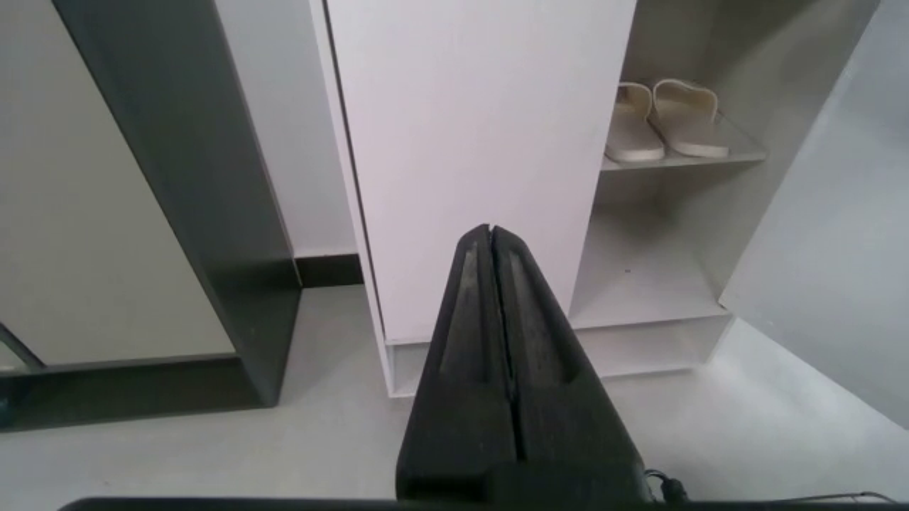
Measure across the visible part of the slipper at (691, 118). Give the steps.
Actual size ≈ 8.2 cm
Endpoints: (649, 118), (715, 118)
Size in the image = 715 - 649 = 66 px
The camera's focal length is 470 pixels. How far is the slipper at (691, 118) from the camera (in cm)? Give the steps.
Distance from the camera = focal length × actual size / size in the image = 470 × 8.2 / 66 = 58.4 cm
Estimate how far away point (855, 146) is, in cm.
45.8
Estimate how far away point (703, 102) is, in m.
0.603
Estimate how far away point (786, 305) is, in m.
0.580
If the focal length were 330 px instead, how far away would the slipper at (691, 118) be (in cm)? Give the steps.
Distance from the camera = focal length × actual size / size in the image = 330 × 8.2 / 66 = 41.0 cm
